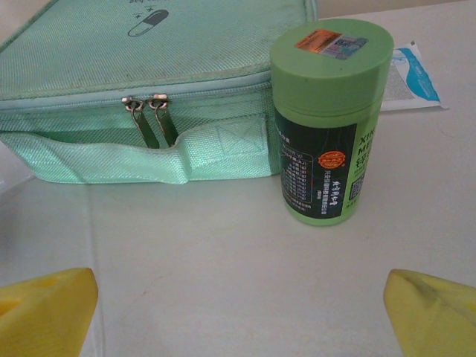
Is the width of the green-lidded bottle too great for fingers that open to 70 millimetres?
no

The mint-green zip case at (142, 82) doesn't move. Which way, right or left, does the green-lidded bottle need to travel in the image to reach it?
left

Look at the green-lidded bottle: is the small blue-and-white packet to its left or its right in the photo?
right

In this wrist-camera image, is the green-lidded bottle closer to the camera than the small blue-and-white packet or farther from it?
closer

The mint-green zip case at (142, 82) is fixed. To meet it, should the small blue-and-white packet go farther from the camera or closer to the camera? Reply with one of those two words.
closer

